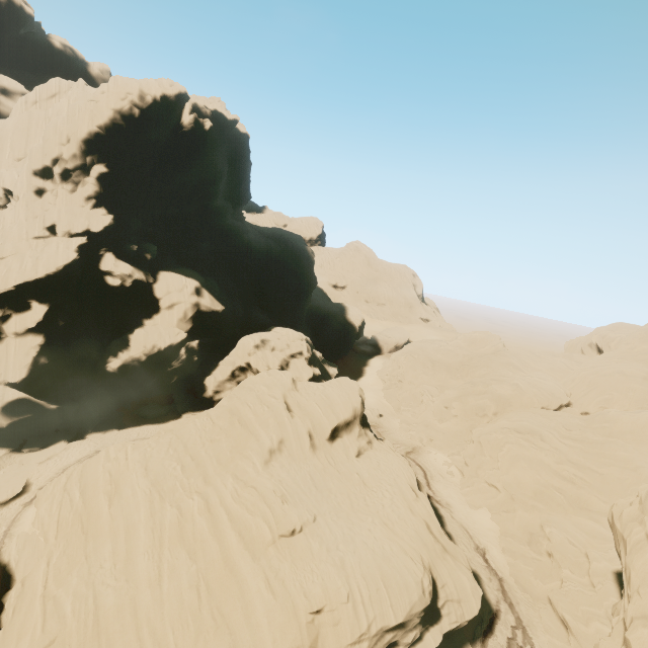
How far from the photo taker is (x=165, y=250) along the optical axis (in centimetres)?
4916

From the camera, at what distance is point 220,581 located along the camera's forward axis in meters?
17.5

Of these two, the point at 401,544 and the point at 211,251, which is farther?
the point at 211,251

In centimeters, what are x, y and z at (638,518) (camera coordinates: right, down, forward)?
(1499, 929, 1545)

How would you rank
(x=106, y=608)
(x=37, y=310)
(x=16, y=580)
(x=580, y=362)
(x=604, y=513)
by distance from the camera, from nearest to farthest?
(x=106, y=608) → (x=16, y=580) → (x=604, y=513) → (x=37, y=310) → (x=580, y=362)

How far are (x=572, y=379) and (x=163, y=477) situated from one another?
49129 mm

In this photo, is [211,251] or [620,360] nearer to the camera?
[620,360]

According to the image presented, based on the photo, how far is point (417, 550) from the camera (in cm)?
2147

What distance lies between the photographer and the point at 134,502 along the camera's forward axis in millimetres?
21000

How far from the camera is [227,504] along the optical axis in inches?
810

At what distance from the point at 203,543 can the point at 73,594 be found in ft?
21.0

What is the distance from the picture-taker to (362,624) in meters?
17.1

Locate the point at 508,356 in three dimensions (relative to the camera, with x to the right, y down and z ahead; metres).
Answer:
(28.59, 5.09, 50.12)

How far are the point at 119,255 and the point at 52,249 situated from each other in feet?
22.4

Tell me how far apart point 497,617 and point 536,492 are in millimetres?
11245

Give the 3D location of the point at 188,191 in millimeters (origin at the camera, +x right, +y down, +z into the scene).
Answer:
(-20898, -20429, 50094)

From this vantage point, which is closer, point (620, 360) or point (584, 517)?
point (584, 517)

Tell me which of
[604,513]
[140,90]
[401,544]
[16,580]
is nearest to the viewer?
[401,544]

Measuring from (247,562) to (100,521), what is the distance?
1105 cm

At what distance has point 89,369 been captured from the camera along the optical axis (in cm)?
3766

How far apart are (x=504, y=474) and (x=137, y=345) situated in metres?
44.0

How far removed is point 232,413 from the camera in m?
27.9

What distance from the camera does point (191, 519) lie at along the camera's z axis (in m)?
20.2
